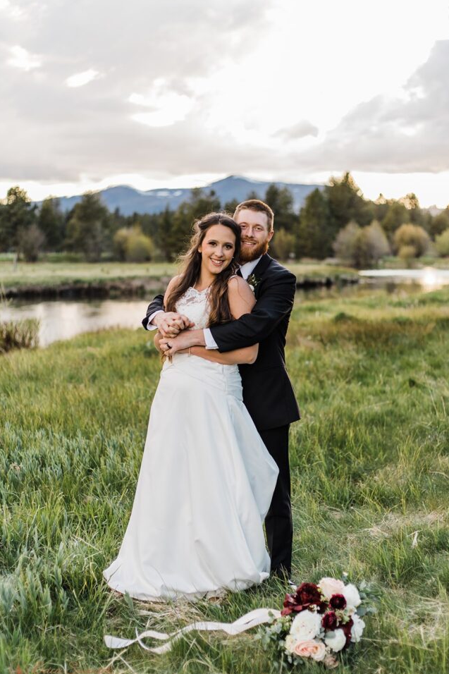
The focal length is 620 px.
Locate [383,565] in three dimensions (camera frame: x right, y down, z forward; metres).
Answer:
(0.98, 1.41, 3.79)

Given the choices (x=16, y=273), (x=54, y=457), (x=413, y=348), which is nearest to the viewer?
(x=54, y=457)

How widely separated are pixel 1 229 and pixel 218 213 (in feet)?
269

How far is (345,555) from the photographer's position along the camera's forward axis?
4.09m

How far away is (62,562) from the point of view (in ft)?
11.7

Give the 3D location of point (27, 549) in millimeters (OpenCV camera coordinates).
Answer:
(-1276, 1379, 4005)

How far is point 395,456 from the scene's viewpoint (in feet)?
19.8

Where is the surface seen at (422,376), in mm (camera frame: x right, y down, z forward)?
(2987, 601, 9326)

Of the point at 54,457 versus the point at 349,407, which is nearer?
the point at 54,457

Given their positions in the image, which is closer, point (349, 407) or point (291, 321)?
point (349, 407)

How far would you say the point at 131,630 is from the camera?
128 inches

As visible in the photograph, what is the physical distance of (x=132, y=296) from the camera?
132 ft

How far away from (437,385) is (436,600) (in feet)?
18.9

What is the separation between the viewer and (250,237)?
3766 millimetres

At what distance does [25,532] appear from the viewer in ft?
13.5

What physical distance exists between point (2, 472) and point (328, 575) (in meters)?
2.87

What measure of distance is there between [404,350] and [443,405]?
4741mm

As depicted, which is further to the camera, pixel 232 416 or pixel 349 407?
pixel 349 407

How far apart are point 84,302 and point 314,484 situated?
3188 cm

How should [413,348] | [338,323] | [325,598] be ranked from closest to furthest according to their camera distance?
1. [325,598]
2. [413,348]
3. [338,323]

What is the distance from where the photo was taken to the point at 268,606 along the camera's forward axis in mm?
3325

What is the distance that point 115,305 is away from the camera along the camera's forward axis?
33703mm

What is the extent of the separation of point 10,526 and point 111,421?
2901 millimetres
